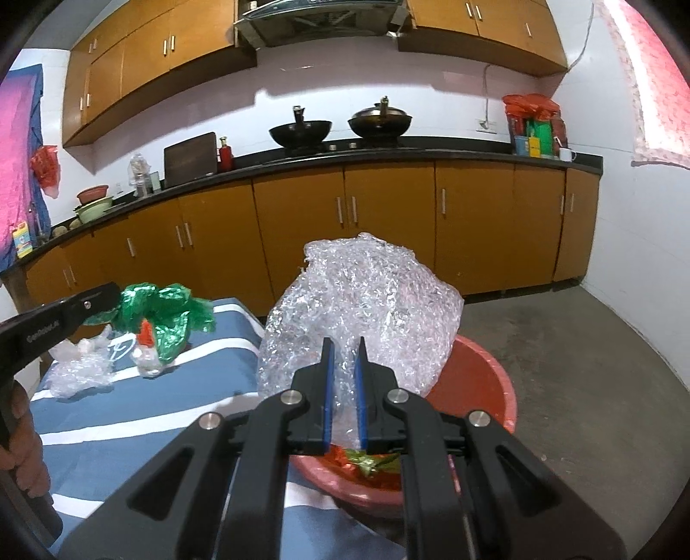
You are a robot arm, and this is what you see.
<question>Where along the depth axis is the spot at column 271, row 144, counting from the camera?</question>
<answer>around 1.407m</answer>
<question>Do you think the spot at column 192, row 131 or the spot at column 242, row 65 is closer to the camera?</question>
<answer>the spot at column 242, row 65</answer>
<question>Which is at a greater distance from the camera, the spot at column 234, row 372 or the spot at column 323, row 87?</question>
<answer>the spot at column 323, row 87</answer>
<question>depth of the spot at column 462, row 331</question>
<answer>around 1.107m</answer>
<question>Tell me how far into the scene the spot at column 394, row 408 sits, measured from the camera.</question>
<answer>around 0.071m</answer>
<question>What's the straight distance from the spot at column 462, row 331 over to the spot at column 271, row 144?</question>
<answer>around 1.462m</answer>
